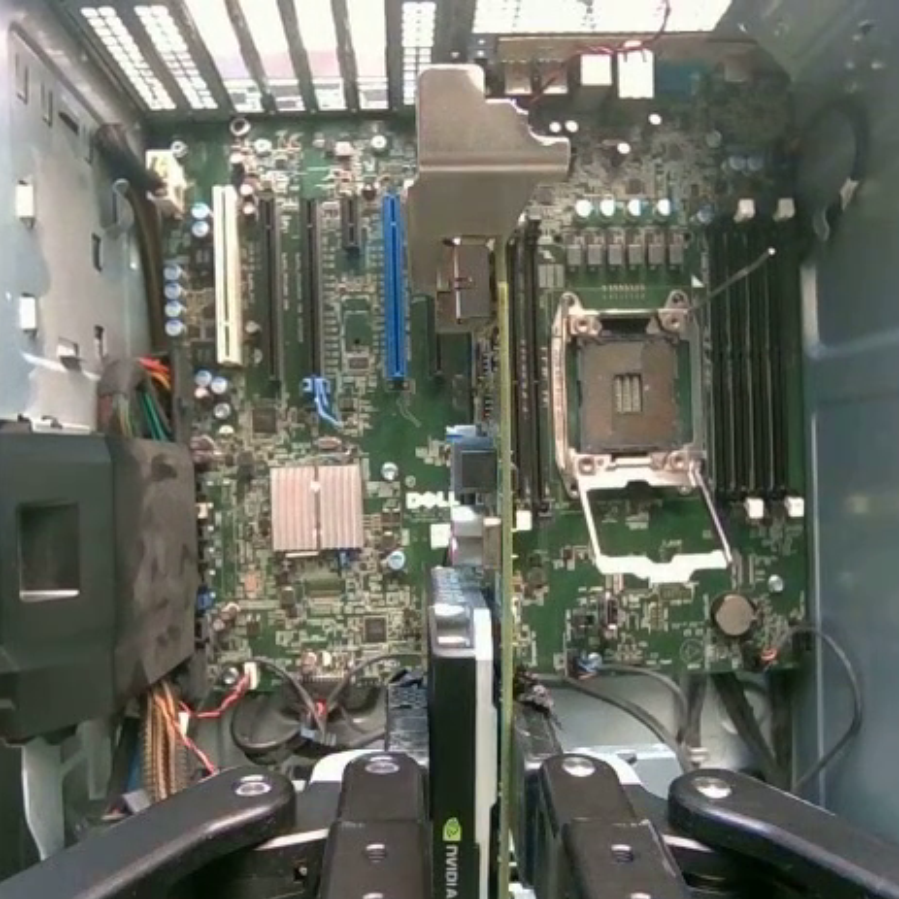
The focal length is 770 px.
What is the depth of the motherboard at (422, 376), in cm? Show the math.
True size ≈ 30.7 cm
Edge pixels: (179, 384), (797, 365)
Size in pixels = sqrt((797 - 179)^2 + (384 - 365)^2) = 618 px
Distance = focal length * true size / size in pixels = 770 * 30.7 / 618 = 38.3 cm
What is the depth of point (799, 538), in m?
0.39
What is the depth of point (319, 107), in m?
0.37
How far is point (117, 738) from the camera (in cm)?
31.3
